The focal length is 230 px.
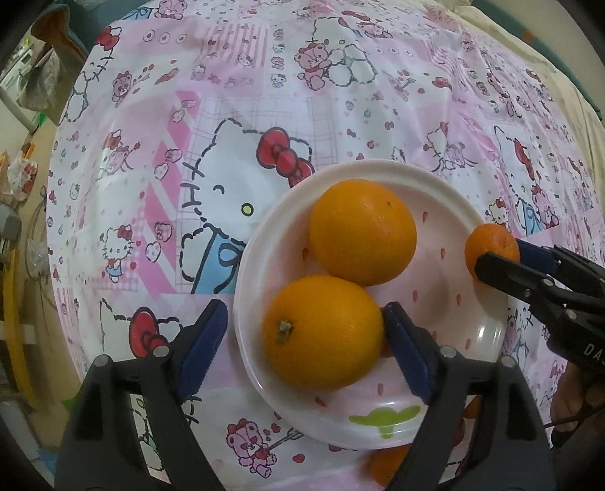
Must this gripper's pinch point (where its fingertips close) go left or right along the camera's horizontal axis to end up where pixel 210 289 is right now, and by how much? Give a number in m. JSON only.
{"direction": "left", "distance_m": 0.056}

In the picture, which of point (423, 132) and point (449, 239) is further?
point (423, 132)

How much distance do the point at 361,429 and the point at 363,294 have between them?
3.70 inches

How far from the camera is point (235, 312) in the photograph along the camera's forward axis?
12.1 centimetres

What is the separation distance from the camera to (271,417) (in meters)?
0.118

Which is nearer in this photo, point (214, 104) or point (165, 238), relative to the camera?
point (165, 238)

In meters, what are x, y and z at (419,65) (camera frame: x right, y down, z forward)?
(0.155, -0.238, 0.215)

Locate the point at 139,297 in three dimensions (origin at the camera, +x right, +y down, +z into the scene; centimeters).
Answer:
(-10.1, 3.4, 11.5)

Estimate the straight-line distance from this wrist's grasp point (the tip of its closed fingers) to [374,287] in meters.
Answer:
0.054

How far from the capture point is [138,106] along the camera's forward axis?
14.8 cm

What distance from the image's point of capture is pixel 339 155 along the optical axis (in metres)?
0.171

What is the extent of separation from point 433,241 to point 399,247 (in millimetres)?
67

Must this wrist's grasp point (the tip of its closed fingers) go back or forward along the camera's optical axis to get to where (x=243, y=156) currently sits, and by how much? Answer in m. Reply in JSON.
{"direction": "forward", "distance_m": 0.031}

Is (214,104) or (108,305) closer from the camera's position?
(108,305)

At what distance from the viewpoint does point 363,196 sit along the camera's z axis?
11.7 cm

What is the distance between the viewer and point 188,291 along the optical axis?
12.8 cm

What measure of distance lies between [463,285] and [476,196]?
88mm

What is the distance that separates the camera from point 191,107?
15.5 centimetres

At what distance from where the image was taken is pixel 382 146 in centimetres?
17.2

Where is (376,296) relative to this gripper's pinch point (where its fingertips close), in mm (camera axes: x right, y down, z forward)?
(50, 3, 21)

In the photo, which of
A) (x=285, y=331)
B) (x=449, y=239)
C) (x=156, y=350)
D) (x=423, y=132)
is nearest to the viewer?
(x=156, y=350)

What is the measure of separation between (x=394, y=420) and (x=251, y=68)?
325 mm

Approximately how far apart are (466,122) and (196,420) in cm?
37.3

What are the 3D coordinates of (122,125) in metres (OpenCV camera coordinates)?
(-0.163, -0.106, 0.142)

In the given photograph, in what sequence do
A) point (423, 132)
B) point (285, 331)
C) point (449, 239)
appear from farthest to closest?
point (423, 132)
point (449, 239)
point (285, 331)

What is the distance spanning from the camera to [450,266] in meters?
0.159

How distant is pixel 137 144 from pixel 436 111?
0.283 meters
